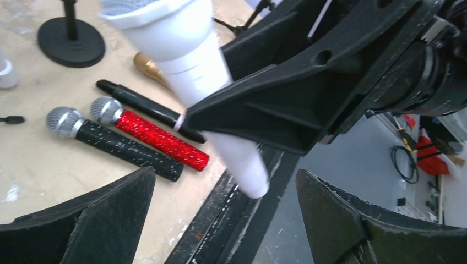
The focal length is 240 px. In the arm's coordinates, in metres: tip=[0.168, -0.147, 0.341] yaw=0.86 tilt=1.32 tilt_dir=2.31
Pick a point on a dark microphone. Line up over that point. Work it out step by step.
Dark microphone: at (67, 124)
Where the gripper would land: (145, 220)
Gap right in the image: about -0.148 m
Gap up in the image: about 0.132 m
Image right, in the arm's axes = (cos(yaw), sin(yaw)) = (cos(0.86), sin(0.86)) = (0.652, 0.758)
Image up, in the arm's axes = (-sin(yaw), cos(yaw)) = (-0.758, 0.652)
Move = gap right * image right + gap up * image up = -0.148 * (0.652, 0.758) + 0.132 * (-0.758, 0.652) = (-0.197, -0.026) m
Target = tip + move = (0.168, -0.147) + (-0.197, -0.026) = (-0.029, -0.173) m
Distance to move = sqrt((-0.197)^2 + (-0.026)^2) = 0.199 m
Lined up to begin with (within 0.02 m)? 0.199 >= 0.02, so no
